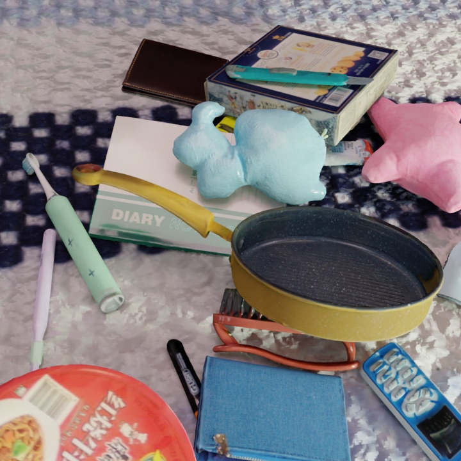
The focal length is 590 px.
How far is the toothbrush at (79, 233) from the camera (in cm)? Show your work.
Edges: (26, 154), (116, 310)
Physical size across the line of sight ≈ 19.0 cm
Size in pixels = √((116 − 26)² + (310 − 154)²) = 180 px
Depth = focal length × physical size ÷ size in pixels = 590 × 19.0 ÷ 180 = 62.3 cm
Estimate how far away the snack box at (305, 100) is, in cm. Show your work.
Edges: (219, 68), (375, 101)
Physical size across the line of sight ≈ 20.1 cm
Size in pixels = √((375 − 219)² + (101 − 68)²) = 159 px
Depth = focal length × physical size ÷ size in pixels = 590 × 20.1 ÷ 159 = 74.6 cm
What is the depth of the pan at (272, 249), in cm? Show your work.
Edges: (78, 182), (429, 247)
Physical size across the line of sight ≈ 33.8 cm
Size in pixels = √((429 − 78)² + (247 − 182)²) = 357 px
Depth = focal length × physical size ÷ size in pixels = 590 × 33.8 ÷ 357 = 55.9 cm
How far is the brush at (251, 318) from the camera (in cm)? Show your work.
Edges: (212, 318), (355, 347)
Physical size across the line of sight ≈ 14.0 cm
Size in pixels = √((355 − 212)² + (347 − 318)²) = 146 px
Depth = focal length × physical size ÷ size in pixels = 590 × 14.0 ÷ 146 = 56.6 cm
